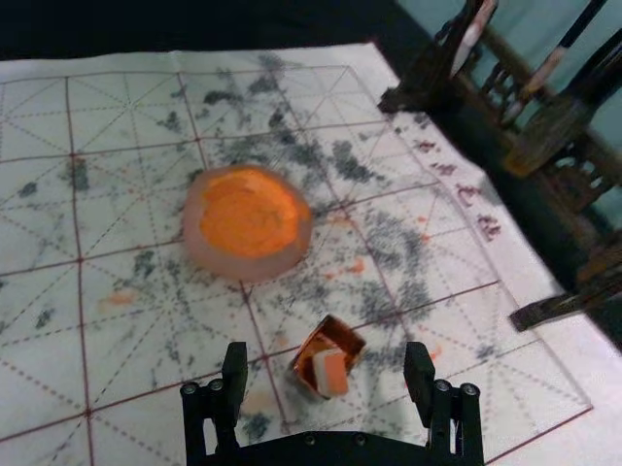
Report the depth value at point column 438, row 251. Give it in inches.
12
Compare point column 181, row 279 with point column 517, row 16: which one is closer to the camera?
point column 181, row 279
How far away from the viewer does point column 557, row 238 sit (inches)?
13
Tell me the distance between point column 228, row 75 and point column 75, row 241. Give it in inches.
9
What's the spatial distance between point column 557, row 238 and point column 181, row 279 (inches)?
13
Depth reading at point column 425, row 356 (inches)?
6
